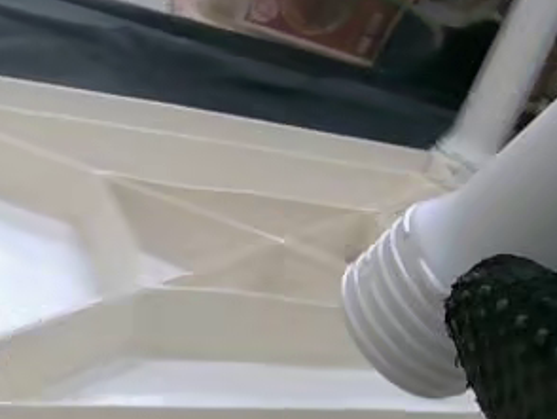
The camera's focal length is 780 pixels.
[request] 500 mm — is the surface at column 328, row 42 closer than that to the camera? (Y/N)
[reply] N.
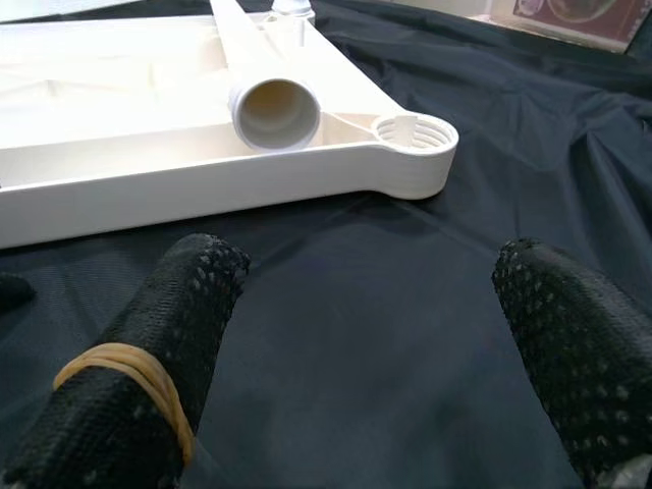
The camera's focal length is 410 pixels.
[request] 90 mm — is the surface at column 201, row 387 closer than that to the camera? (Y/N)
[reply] Y.
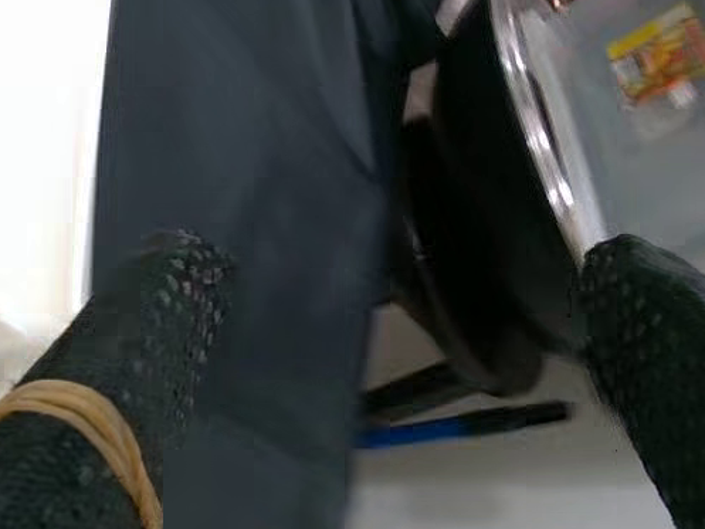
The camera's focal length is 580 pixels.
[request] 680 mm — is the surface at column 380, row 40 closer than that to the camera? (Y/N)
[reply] Y.
